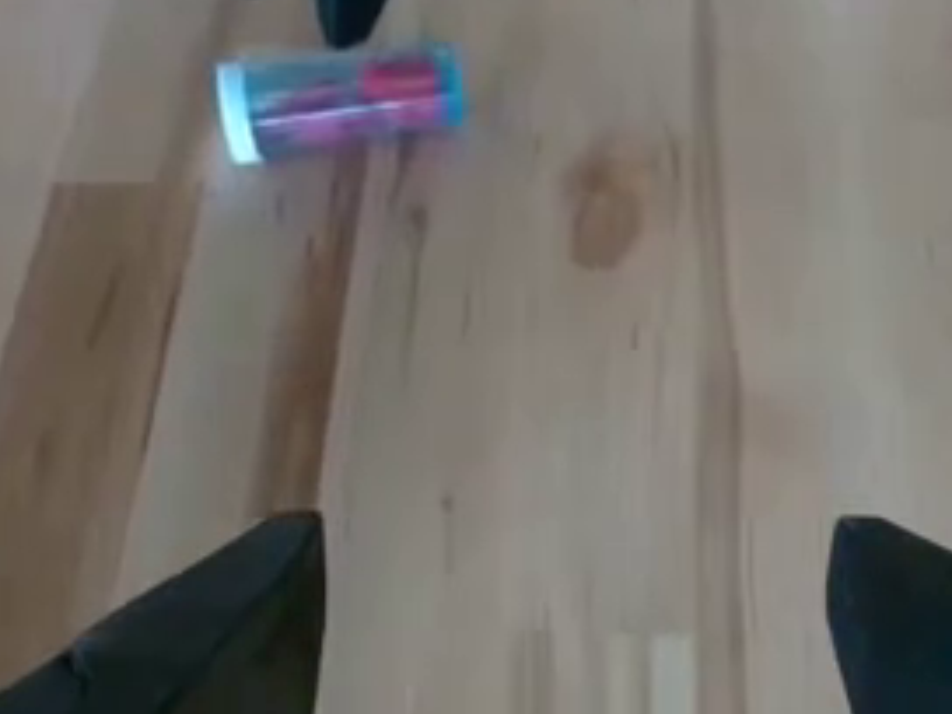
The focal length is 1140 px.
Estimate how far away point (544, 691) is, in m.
0.248
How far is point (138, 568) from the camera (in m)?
0.267
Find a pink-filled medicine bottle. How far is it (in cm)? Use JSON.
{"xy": [306, 103], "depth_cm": 30.3}
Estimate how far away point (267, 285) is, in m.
0.299
